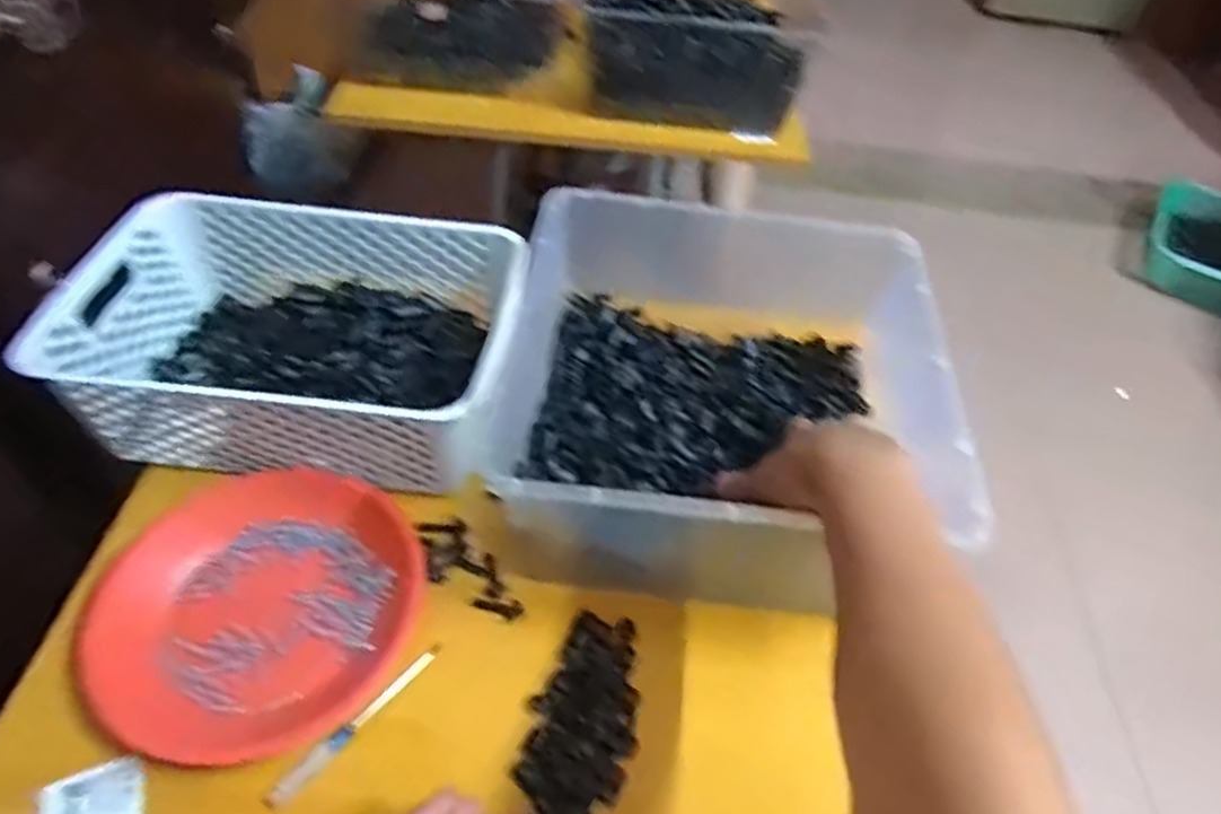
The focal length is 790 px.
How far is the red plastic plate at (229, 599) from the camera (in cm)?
51.0
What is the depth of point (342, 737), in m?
0.478
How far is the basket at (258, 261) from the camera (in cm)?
62.2
